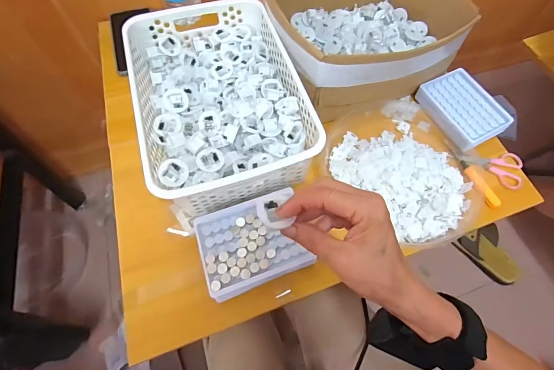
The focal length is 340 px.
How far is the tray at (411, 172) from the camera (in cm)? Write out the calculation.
Opposite edges: (347, 115), (465, 233)
Real span ≈ 25.5 cm
Span in pixels = sqrt((465 - 347)^2 + (233 - 115)^2) = 167 px
Depth = focal length * real span / span in pixels = 340 * 25.5 / 167 = 51.9 cm
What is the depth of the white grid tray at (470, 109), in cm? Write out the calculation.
Opposite edges: (436, 77), (490, 139)
Real span ≈ 13.8 cm
Span in pixels = sqrt((490 - 436)^2 + (139 - 77)^2) = 82 px
Depth = focal length * real span / span in pixels = 340 * 13.8 / 82 = 57.2 cm
